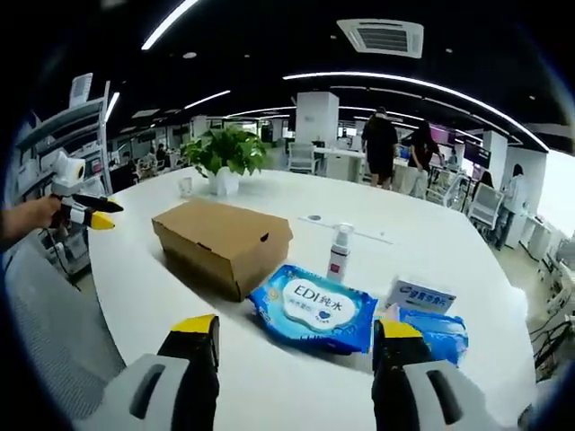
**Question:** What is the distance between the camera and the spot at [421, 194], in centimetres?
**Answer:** Close to 227.0 cm.

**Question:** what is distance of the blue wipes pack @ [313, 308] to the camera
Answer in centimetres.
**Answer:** I'd say 24.8 cm.

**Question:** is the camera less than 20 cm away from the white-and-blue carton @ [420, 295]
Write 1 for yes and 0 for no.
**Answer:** 0

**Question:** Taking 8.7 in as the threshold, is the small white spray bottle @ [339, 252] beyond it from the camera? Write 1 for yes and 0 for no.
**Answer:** 1

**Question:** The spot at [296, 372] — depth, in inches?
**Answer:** 7.5 in from the camera.

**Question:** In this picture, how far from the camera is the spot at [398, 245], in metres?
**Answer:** Close to 0.460 m.

